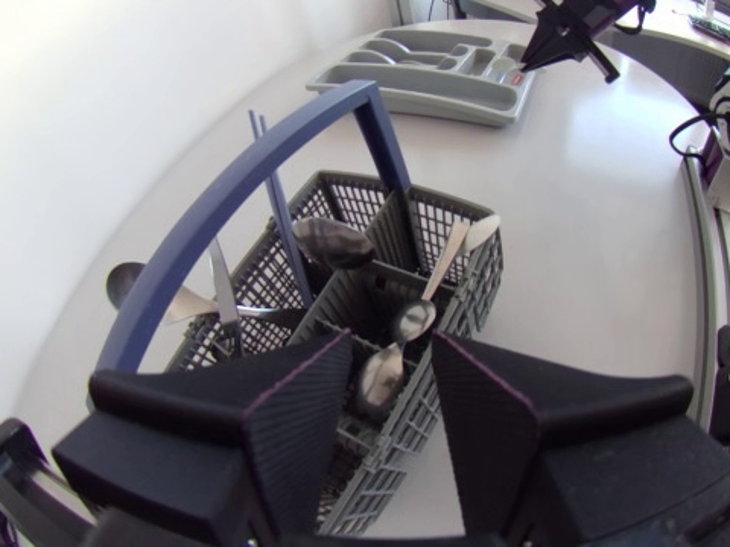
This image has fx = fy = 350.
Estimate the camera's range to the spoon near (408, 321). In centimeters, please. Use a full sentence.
The spoon near (408, 321) lies at roughly 18.5 centimeters from the camera.
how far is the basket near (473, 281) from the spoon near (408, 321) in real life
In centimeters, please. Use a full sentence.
Going straight from the spoon near (408, 321) to the basket near (473, 281) covers 4.6 centimeters.
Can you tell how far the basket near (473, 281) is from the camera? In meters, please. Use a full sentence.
From where the picture was taken, the basket near (473, 281) is about 0.194 meters away.
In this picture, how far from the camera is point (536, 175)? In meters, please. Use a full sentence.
From the lens, point (536, 175) is about 0.365 meters away.
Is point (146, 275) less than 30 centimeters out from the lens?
yes
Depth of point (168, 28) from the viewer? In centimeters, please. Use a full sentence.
The estimated depth of point (168, 28) from the camera is 48.4 centimeters.
